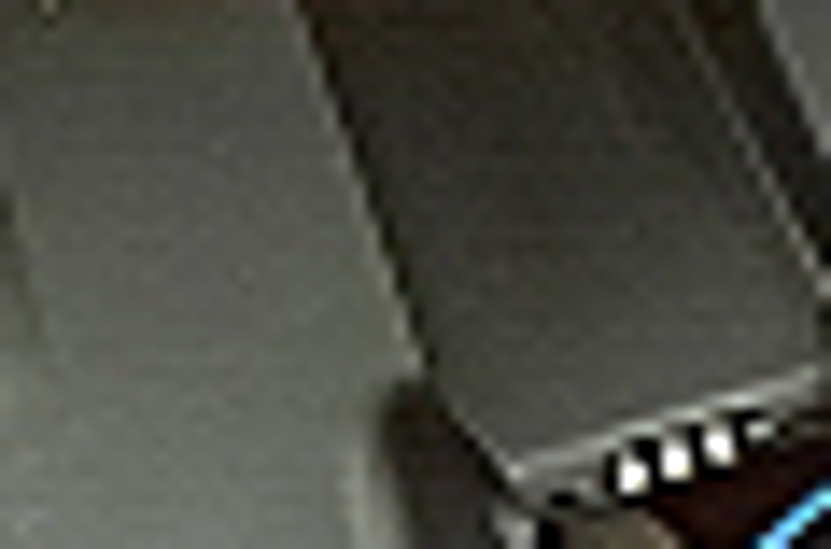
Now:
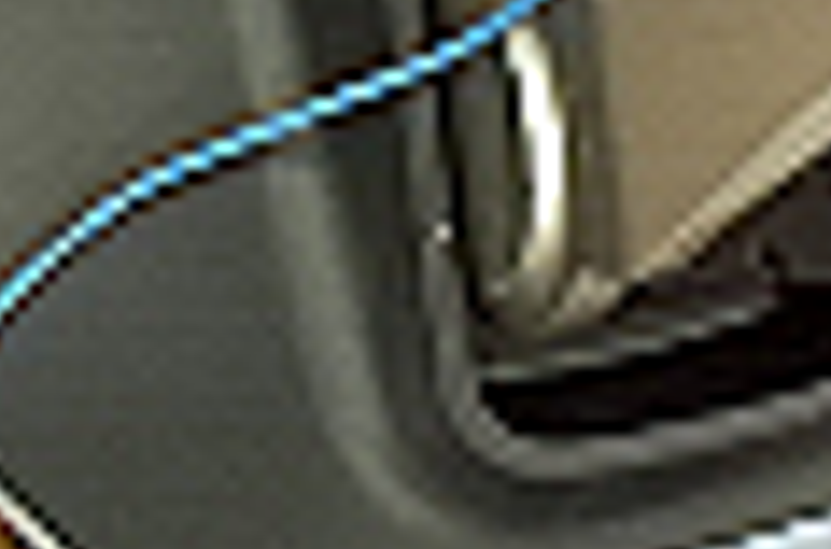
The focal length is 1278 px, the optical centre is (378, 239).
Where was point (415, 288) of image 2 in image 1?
out of view
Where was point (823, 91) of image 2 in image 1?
out of view
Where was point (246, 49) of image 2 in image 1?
out of view
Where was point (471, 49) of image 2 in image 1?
out of view
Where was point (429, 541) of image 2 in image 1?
out of view
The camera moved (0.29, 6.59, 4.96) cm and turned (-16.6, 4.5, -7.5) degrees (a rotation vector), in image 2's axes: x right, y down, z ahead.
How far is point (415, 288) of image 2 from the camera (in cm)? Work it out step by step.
Match in image 1: out of view, so can't triangulate
Estimated depth ≈ 37.4 cm
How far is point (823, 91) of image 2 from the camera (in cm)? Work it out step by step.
Match in image 1: out of view, so can't triangulate
Estimated depth ≈ 25.1 cm
